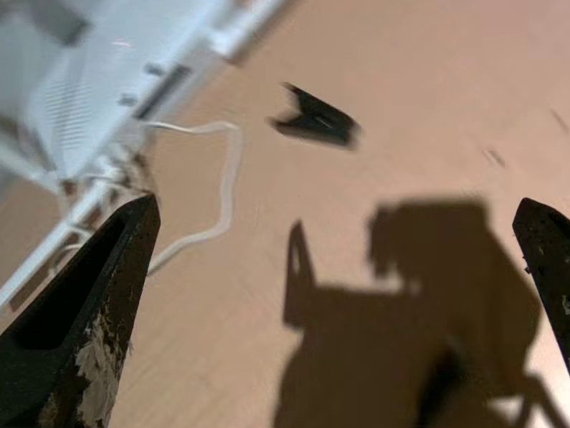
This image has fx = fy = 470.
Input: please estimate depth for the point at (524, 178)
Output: about 10.4 inches
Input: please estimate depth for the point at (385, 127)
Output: about 12.7 inches
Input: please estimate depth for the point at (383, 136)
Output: about 12.6 inches
